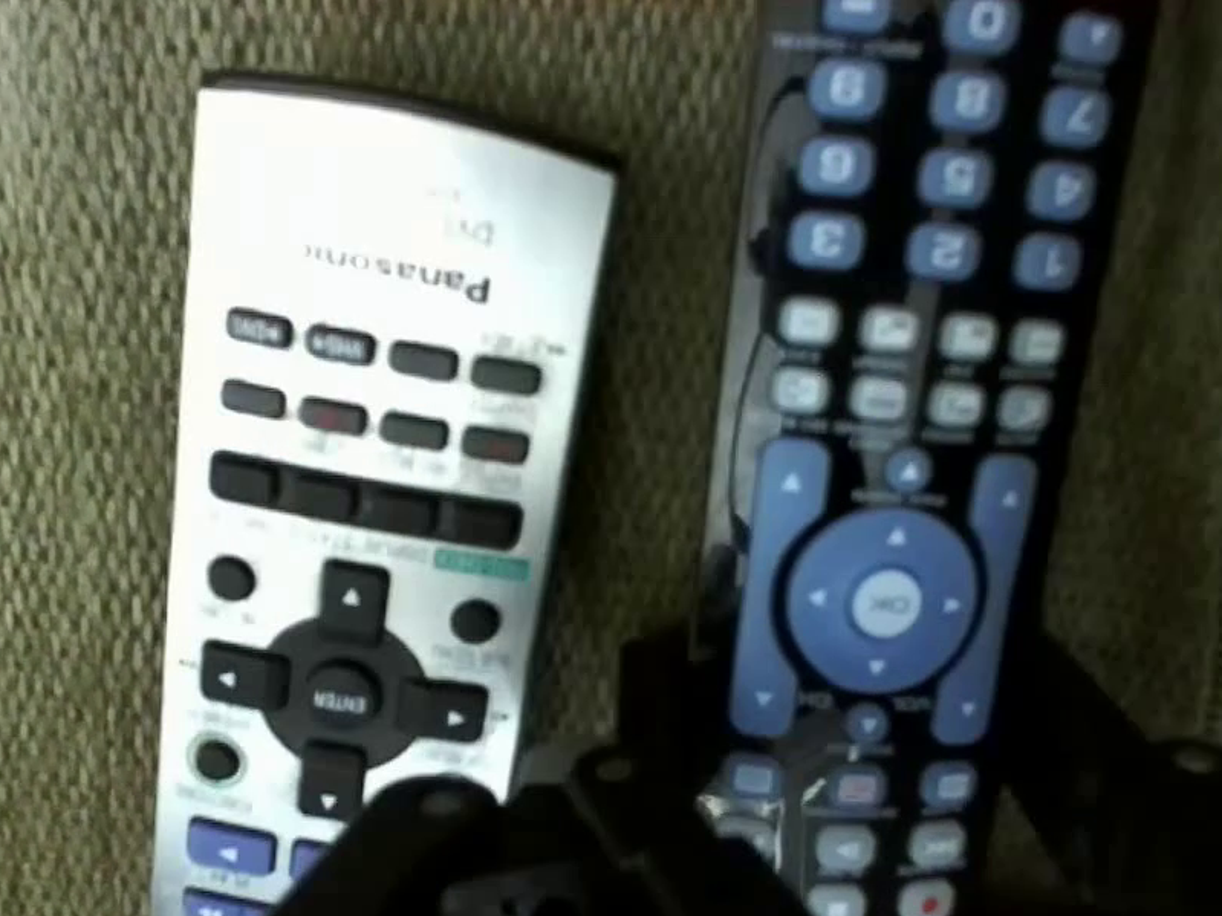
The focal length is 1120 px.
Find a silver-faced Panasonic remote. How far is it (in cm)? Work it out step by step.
Location: (372, 459)
Opposite edges: (171, 553), (546, 577)
Apparent span = √((546 − 171)² + (577 − 553)²) = 376 px
Real span ≈ 5.1 cm
Depth = focal length × real span ÷ apparent span = 1120 × 5.1 ÷ 376 = 15.2 cm
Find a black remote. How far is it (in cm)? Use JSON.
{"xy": [886, 613], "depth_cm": 14.3}
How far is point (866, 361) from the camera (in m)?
0.14
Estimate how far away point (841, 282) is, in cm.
13.2
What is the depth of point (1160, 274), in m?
0.16
